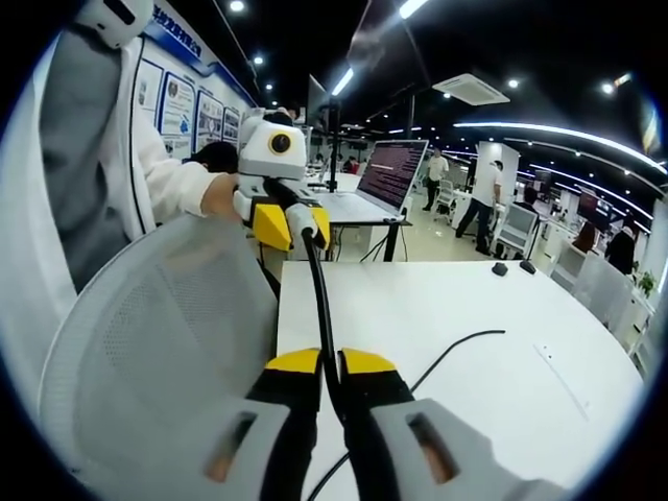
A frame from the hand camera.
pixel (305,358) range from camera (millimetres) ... 94
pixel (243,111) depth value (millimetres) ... 3213
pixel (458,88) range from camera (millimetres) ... 2143
